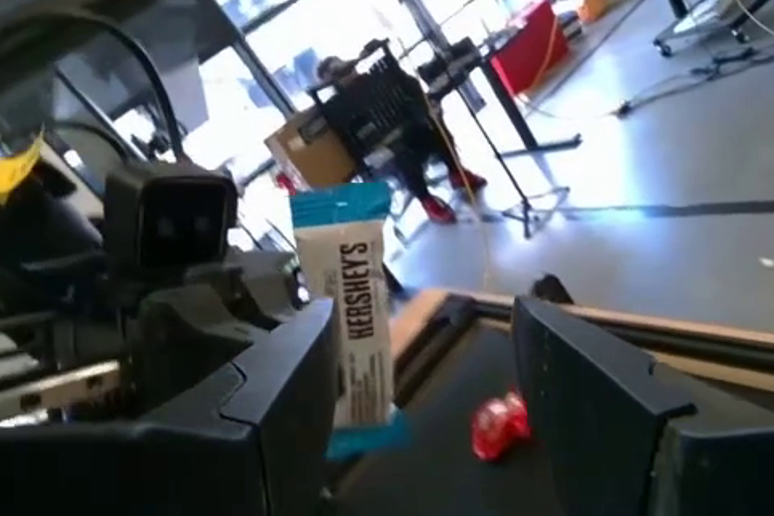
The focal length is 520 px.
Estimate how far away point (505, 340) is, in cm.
67.0
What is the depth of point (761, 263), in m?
1.631
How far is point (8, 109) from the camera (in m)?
2.825
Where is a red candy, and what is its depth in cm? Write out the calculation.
Location: (499, 419)
Opposite edges: (484, 404), (511, 445)
Size in pixels = √((511 - 484)² + (445 - 404)²) = 49 px
Actual size ≈ 5.3 cm
Depth = focal length × actual size / size in pixels = 520 × 5.3 / 49 = 56.2 cm
